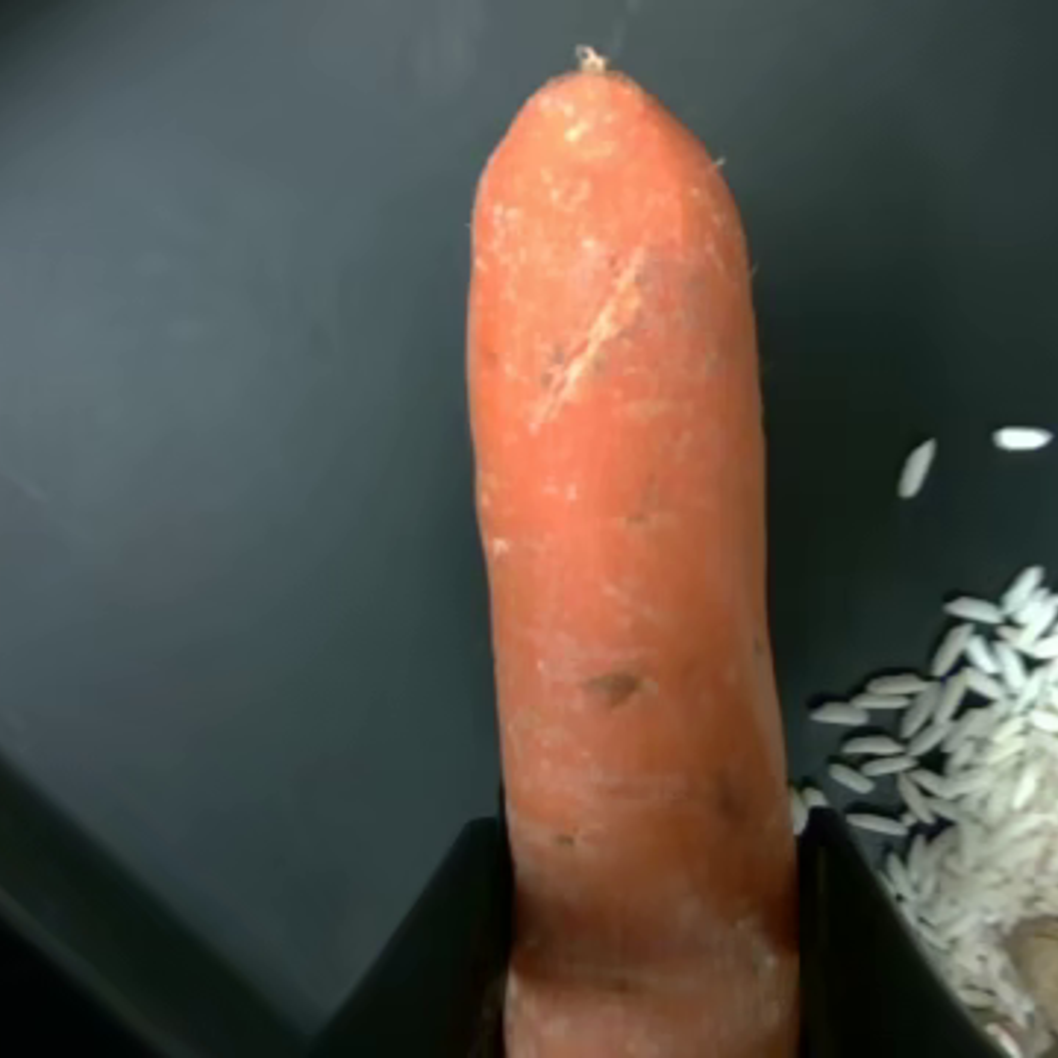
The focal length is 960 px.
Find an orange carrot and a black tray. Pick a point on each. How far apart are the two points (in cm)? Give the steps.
Orange carrot: pixel (615, 401), depth ≈ 7.4 cm
Black tray: pixel (101, 559), depth ≈ 10.2 cm
Offset across the image ≈ 5.9 cm
Depth offset = 10.2 - 7.4 = 2.8 cm
Straight-line distance = √(offset across the image² + depth offset²) = √(5.9² + 2.8²) = 6.5 cm
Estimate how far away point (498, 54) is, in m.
0.089
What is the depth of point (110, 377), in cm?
9.7
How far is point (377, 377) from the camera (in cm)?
9.7
